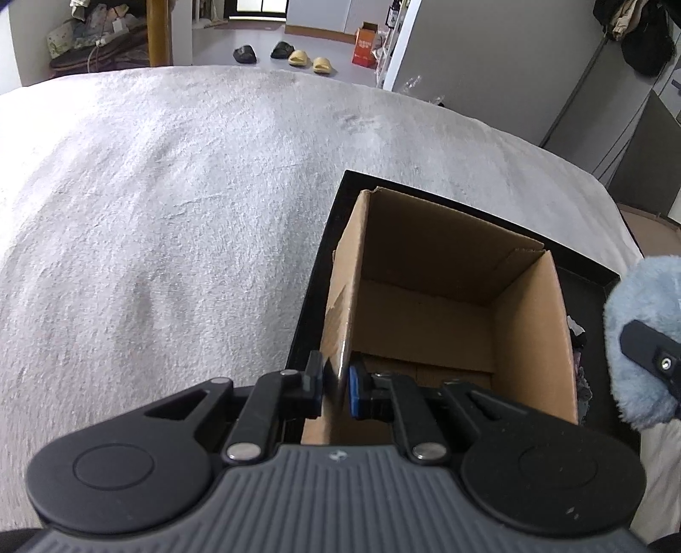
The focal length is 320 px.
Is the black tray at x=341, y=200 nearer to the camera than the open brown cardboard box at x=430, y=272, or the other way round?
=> open brown cardboard box
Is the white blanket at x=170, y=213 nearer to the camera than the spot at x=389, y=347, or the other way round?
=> spot at x=389, y=347
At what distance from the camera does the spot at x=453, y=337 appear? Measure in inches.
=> 8.7
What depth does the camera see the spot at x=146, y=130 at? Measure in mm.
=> 339
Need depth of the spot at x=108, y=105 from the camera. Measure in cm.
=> 36.8
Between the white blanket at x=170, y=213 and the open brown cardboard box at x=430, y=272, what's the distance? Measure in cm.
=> 24.0
